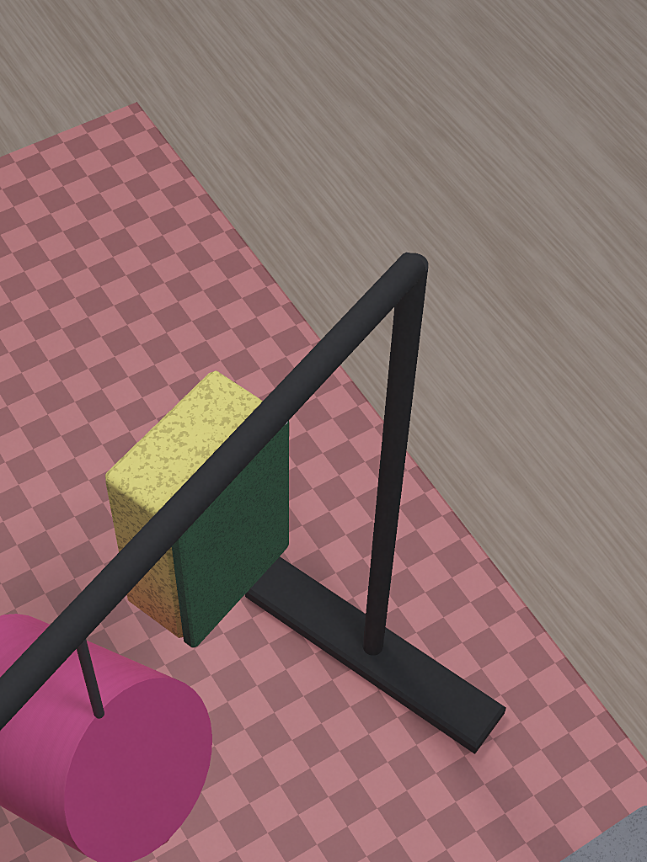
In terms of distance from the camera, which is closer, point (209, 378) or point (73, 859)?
point (209, 378)

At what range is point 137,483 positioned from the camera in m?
0.527

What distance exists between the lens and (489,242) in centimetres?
219.5

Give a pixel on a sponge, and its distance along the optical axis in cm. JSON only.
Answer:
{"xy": [223, 527], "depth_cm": 54.9}

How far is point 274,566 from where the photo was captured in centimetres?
87.3

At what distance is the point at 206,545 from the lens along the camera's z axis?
546mm

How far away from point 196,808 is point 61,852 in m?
0.074

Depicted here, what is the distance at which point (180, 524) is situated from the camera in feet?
1.647

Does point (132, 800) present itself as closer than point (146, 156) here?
Yes

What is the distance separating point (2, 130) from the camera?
2302 mm

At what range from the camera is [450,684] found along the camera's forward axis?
32.79 inches

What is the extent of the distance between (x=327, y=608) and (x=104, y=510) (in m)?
0.152

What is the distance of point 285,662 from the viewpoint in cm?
85.1

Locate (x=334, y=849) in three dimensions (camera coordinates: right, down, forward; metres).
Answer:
(0.006, 0.221, 0.791)

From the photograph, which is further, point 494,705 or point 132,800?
point 494,705

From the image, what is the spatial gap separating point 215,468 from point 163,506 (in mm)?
22

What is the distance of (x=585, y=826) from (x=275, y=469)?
34.8 cm

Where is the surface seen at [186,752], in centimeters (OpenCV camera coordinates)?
(-5.3, 12.5, 58.1)
